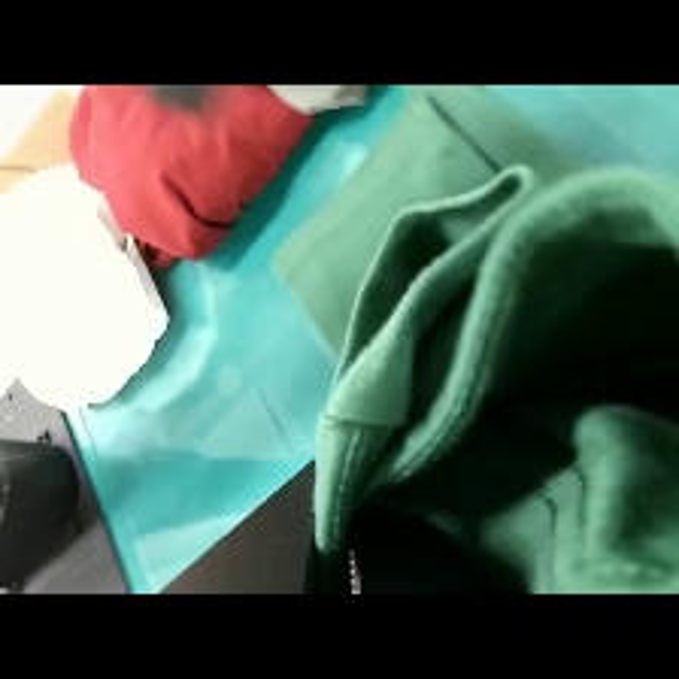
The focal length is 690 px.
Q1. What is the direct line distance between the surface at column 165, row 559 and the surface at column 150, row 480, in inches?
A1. Around 2.7 in, point to point.

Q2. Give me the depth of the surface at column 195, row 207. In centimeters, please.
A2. I'd say 55.6 cm.

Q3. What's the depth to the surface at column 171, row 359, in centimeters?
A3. Roughly 60.5 cm from the viewpoint.

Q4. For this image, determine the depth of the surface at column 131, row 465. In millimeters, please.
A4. Looks like 619 mm.

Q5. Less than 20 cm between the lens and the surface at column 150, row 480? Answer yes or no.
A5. No

